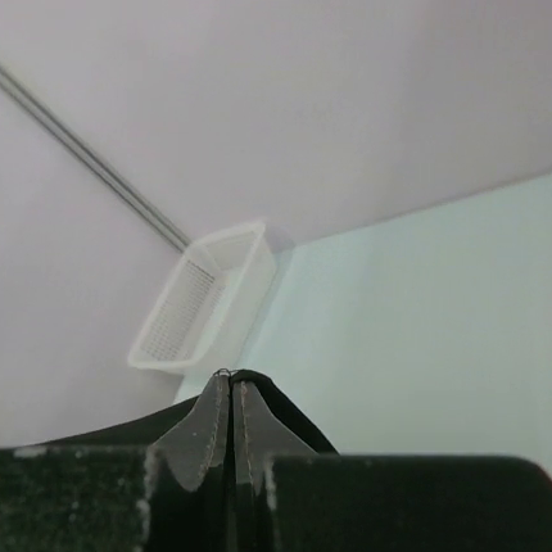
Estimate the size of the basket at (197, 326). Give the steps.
True span ≈ 34.2 cm
Edges: (174, 373), (249, 223)
Span in the image = √((249 − 174)² + (373 − 223)²) = 168 px
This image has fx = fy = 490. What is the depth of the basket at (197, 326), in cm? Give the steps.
Distance = focal length × true span ÷ span in the image = 490 × 34.2 ÷ 168 = 99.8 cm
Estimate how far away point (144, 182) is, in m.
1.044
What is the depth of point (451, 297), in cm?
67.8
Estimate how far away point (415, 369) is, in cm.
65.0
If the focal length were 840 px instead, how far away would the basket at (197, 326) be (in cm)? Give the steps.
Distance = focal length × true span ÷ span in the image = 840 × 34.2 ÷ 168 = 171.0 cm
